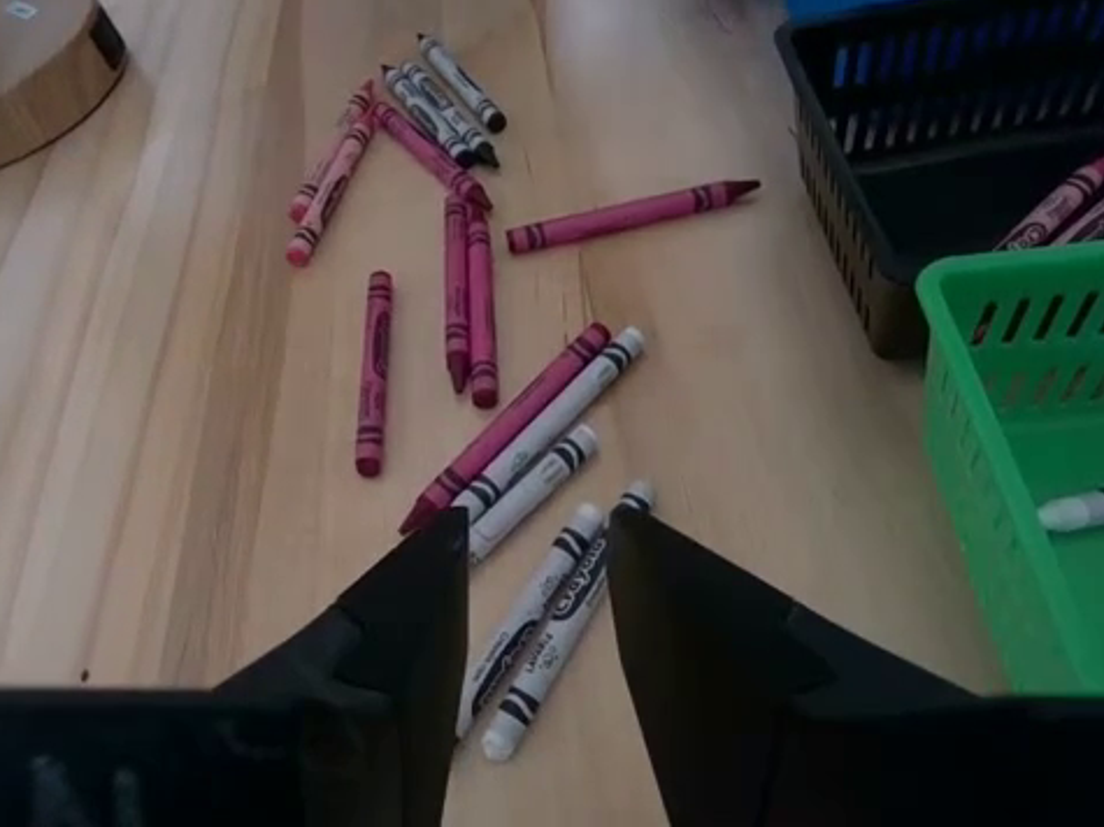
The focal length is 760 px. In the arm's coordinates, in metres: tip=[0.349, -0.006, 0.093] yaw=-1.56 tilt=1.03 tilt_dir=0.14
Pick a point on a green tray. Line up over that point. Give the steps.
Green tray: pixel (1072, 398)
Where the gripper would land: (600, 731)
Offset right in the picture ≈ 0.132 m
Offset up in the picture ≈ 0.072 m
Picture right, in the arm's axes = (cos(yaw), sin(yaw)) = (cos(-1.56), sin(-1.56)) = (0.011, -1.000)
Picture up, in the arm's axes = (-sin(yaw), cos(yaw)) = (1.000, 0.011)
Move = offset right × picture right + offset up × picture up = 0.132 × (0.011, -1.000) + 0.072 × (1.000, 0.011) = (0.073, -0.131) m
New position = tip + move = (0.349, -0.006) + (0.073, -0.131) = (0.422, -0.137) m
Distance to move = √(0.073² + (-0.131)²) = 0.150 m
Lined up to begin with (within 0.02 m)? 0.150 ≥ 0.02, so no
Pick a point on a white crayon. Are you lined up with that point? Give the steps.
White crayon: pixel (577, 605)
Where the gripper would land: (600, 731)
Offset right in the picture ≈ -0.003 m
Offset up in the picture ≈ 0.029 m
Picture right, in the arm's axes = (cos(yaw), sin(yaw)) = (cos(-1.56), sin(-1.56)) = (0.011, -1.000)
Picture up, in the arm's axes = (-sin(yaw), cos(yaw)) = (1.000, 0.011)
Move = offset right × picture right + offset up × picture up = -0.003 × (0.011, -1.000) + 0.029 × (1.000, 0.011) = (0.029, 0.003) m
New position = tip + move = (0.349, -0.006) + (0.029, 0.003) = (0.378, -0.003) m
Distance to move = √(0.029² + 0.003²) = 0.029 m
Lined up (within 0.02 m)? 0.029 ≥ 0.02, so no
